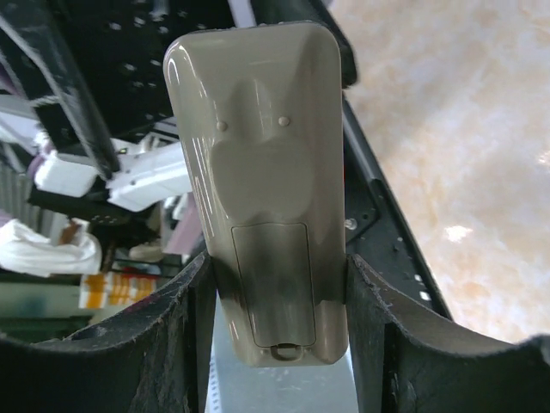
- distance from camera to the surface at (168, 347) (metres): 0.072
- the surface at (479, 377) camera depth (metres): 0.044
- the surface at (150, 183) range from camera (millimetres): 451
